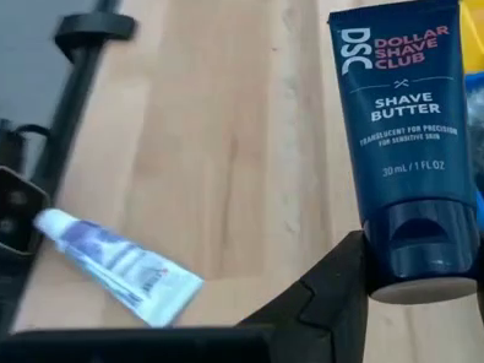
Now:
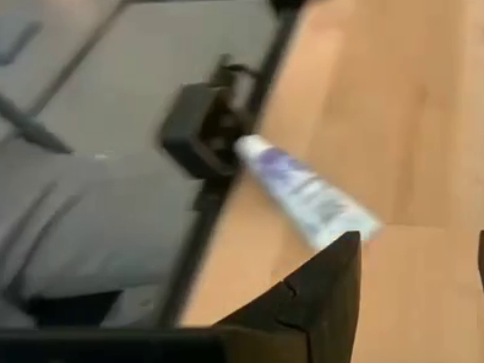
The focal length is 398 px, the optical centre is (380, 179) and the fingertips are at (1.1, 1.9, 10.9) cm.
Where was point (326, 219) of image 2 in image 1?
[146, 286]
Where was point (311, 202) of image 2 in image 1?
[129, 273]
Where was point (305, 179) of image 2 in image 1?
[120, 250]
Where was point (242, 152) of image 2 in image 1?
[42, 228]
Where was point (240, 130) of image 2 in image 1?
[38, 205]
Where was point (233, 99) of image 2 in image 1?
[24, 166]
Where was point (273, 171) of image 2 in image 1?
[82, 246]
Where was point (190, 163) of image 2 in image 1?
out of view
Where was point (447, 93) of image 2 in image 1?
[258, 148]
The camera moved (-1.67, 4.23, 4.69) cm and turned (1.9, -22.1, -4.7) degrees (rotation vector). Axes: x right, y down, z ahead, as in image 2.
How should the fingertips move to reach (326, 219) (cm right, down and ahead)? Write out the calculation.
Same point in image 1: (146, 286)
Lens distortion: small
Without the rotation = (146, 286) rotated by (-1.9, 22.1, 4.7) degrees = (313, 274)
Disparity in y = 274 - 219 = 55 px
Pixels from centre = 274 - 179 = 95 px
Depth = (focal length * move down - pixels from centre * move ahead) / disparity = (398 * 4.23 - 95 * 4.69) / 55 = (1683.54 - 445.55) / 55 = 1237.99 / 55 = 22.5 cm
Right of the camera = (x - centre x) * depth / focal length = (326 - 380) * 22.5 / 398 = -3.1 cm
Down from the camera = (y - centre y) * depth / focal length = (219 - 179) * 22.5 / 398 = 2.3 cm
From the fingertips = (right, down, depth) - fingertips = (-3.1, 2.3, 22.5) - (1.1, 1.9, 10.9) = (-4.2, 0.4, 11.6) cm
Is that point where the fingertips would close? no
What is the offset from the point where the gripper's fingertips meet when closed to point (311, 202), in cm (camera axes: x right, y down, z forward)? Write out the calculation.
Same point in image 1: (129, 273)
Lens distortion: small
Without the rotation = (129, 273) rotated by (-1.9, 22.1, 4.7) degrees = (302, 260)
Disparity in y = 260 - 202 = 58 px
Pixels from centre = 260 - 179 = 81 px
Depth = (focal length * move down - pixels from centre * move ahead) / disparity = (398 * 4.23 - 81 * 4.69) / 58 = (1683.54 - 379.89) / 58 = 1303.65 / 58 = 22.5 cm
Right of the camera = (x - centre x) * depth / focal length = (311 - 380) * 22.5 / 398 = -3.9 cm
Down from the camera = (y - centre y) * depth / focal length = (202 - 179) * 22.5 / 398 = 1.3 cm
From the fingertips = (right, down, depth) - fingertips = (-3.9, 1.3, 22.5) - (1.1, 1.9, 10.9) = (-5.0, -0.6, 11.6) cm
Is that point where the fingertips would close? no
